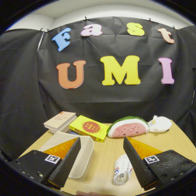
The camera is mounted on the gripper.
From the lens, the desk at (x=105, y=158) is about fourteen inches away.
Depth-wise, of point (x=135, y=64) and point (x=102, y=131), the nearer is point (x=102, y=131).
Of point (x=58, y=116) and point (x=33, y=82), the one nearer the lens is point (x=58, y=116).
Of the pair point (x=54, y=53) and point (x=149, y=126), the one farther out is point (x=54, y=53).
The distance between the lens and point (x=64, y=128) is twenty-two inches.
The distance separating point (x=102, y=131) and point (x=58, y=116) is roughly fifteen inches.
